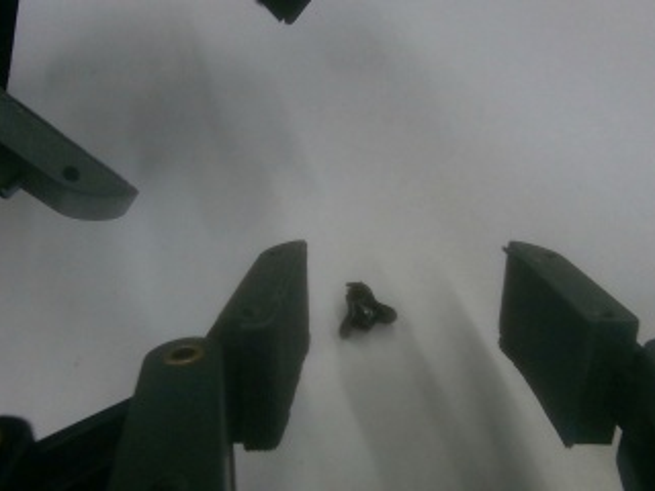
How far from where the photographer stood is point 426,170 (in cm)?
16.3

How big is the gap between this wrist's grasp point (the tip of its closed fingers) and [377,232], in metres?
0.04

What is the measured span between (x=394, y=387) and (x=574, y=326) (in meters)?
0.06

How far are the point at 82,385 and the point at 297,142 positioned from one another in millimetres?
111

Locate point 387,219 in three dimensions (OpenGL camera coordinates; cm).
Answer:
(2.1, 0.9, -15.3)

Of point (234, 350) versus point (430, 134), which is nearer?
point (234, 350)

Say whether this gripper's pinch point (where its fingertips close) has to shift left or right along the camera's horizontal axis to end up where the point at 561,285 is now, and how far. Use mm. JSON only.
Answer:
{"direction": "right", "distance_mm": 22}

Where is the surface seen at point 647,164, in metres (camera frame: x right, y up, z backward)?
(0.116, 0.029, -0.151)

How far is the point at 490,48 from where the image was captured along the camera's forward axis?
0.663 feet

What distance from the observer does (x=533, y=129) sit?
16.8 cm

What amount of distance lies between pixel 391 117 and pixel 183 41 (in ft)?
0.41

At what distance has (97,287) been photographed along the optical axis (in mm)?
152

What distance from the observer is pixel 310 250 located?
150 millimetres

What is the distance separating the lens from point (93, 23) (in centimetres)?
25.6

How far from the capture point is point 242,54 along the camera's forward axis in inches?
8.76

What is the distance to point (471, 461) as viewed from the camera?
10.7cm

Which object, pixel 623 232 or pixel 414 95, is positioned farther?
pixel 414 95

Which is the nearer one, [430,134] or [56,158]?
[56,158]

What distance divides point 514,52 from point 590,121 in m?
0.05

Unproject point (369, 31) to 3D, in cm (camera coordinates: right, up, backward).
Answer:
(2.1, 10.7, -22.1)

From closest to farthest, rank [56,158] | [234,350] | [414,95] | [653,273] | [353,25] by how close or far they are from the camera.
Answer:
[234,350], [56,158], [653,273], [414,95], [353,25]

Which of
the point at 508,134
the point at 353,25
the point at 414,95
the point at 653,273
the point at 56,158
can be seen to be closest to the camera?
the point at 56,158

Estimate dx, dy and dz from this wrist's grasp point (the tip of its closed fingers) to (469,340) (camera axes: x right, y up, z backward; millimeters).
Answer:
(22, -21, -13)

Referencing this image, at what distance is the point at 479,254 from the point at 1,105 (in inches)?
4.94

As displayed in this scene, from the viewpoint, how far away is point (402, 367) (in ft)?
0.40

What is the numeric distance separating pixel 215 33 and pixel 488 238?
180 mm

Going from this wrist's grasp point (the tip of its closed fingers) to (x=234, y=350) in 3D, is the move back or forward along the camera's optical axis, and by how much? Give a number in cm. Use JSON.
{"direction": "back", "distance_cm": 4.0}
